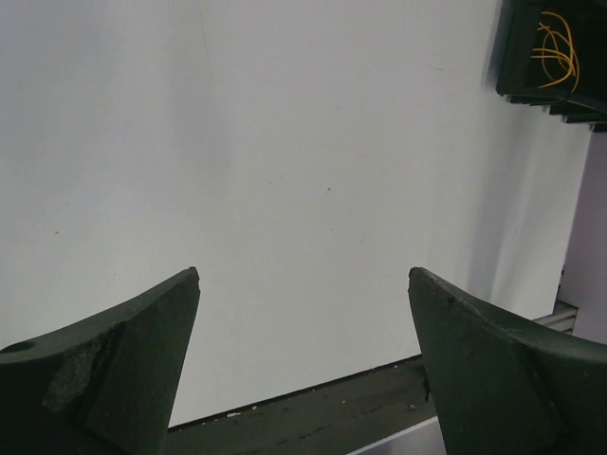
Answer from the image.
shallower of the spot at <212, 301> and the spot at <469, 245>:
The spot at <212, 301>.
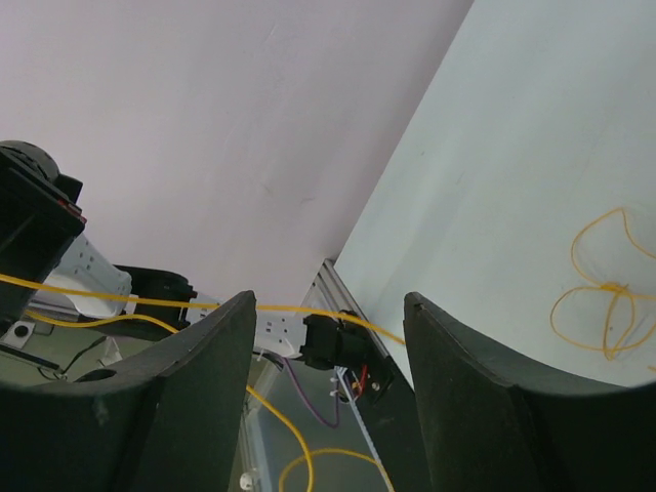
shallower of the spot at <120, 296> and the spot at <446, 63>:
The spot at <120, 296>.
